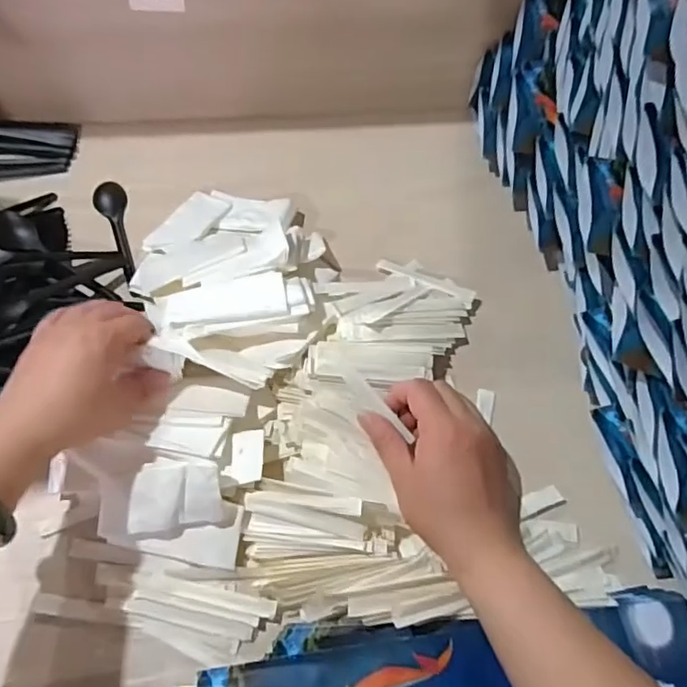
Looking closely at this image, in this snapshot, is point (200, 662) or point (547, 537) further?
point (547, 537)

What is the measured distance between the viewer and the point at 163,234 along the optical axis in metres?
0.534

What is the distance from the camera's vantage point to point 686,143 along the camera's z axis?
396 millimetres

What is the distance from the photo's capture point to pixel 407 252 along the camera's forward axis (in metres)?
0.571

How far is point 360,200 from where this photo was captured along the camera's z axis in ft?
1.892

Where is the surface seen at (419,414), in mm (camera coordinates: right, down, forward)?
(52, 50, 424)

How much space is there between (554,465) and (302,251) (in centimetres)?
28.1

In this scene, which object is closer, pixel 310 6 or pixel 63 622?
pixel 63 622

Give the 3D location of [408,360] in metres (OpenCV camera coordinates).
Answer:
(0.049, 0.013, 0.473)

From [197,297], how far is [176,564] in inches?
8.06

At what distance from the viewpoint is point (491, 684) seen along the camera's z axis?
15.19 inches

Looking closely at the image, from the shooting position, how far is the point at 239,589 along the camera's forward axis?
1.386 feet

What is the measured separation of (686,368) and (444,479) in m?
0.169

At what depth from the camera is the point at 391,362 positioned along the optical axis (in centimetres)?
46.9

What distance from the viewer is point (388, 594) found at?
0.393 m

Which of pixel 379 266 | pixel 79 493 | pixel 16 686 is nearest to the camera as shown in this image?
pixel 16 686

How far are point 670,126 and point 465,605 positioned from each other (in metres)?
0.342

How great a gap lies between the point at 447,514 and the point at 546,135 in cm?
32.4

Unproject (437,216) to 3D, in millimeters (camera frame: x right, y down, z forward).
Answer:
(89, -125, 576)

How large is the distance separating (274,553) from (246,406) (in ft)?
0.359

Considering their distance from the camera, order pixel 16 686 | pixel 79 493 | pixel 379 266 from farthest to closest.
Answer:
pixel 379 266 → pixel 79 493 → pixel 16 686

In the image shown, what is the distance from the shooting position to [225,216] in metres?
0.552

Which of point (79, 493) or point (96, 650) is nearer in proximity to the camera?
point (96, 650)
